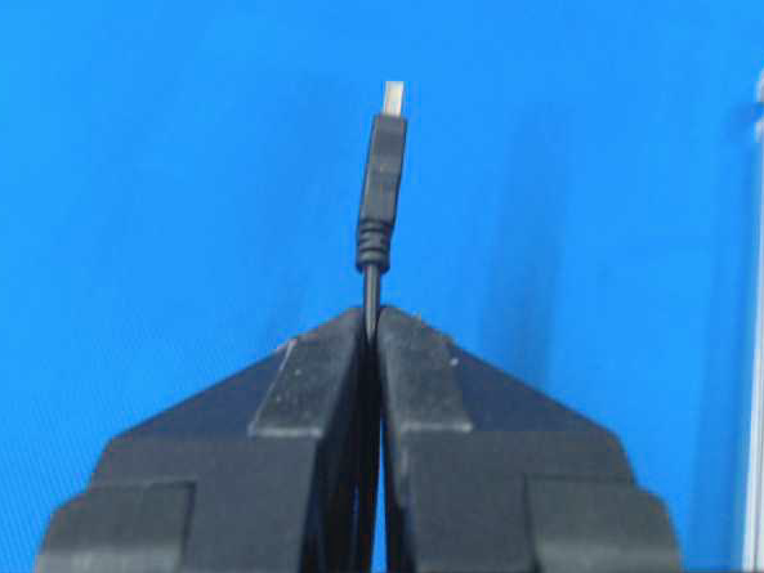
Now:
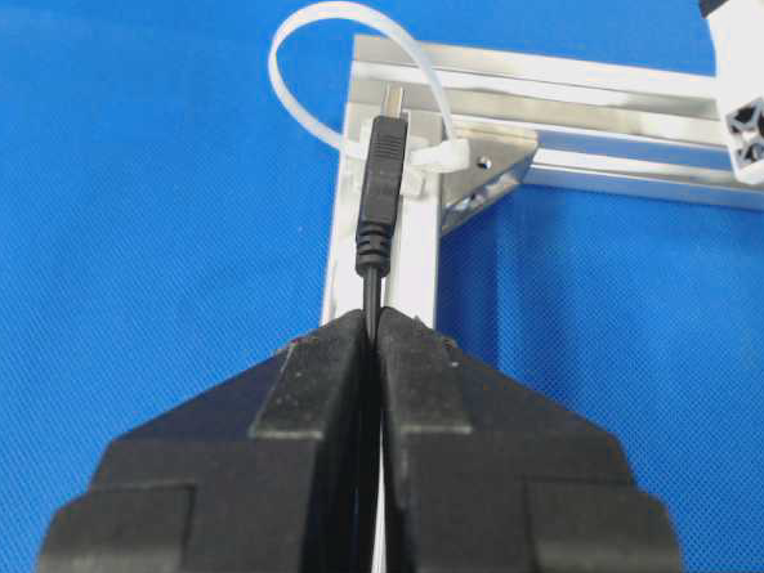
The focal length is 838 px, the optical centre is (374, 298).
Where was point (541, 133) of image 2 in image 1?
out of view
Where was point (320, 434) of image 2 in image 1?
on the gripper
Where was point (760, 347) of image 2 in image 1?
out of view
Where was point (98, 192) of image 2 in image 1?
[512, 147]
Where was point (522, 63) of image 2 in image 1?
out of view
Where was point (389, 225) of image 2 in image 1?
moved
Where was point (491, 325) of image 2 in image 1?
out of view
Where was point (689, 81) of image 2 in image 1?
out of view
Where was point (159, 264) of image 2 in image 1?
[576, 225]
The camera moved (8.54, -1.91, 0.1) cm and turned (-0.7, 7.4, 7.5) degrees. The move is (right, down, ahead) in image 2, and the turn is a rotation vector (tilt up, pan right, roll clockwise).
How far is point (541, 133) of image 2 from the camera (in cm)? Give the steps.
Same point in image 1: out of view, so can't triangulate
Depth ~ 24.3 cm
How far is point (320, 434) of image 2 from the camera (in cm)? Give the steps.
Same point in image 1: it moves with the camera, so can't triangulate
Depth ~ 9.6 cm
